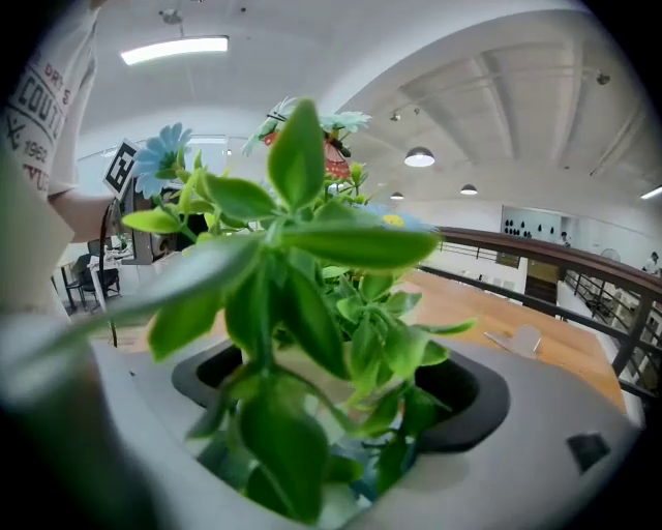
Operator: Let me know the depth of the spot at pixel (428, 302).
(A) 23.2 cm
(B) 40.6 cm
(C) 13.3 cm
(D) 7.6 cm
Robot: B
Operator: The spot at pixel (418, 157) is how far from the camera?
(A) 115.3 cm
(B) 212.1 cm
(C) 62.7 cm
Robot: B
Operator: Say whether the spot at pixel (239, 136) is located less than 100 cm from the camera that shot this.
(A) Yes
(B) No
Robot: B
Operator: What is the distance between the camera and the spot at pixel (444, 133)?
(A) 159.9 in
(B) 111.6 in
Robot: B
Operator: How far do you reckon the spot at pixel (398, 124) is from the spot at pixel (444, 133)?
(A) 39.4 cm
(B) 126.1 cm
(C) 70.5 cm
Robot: B
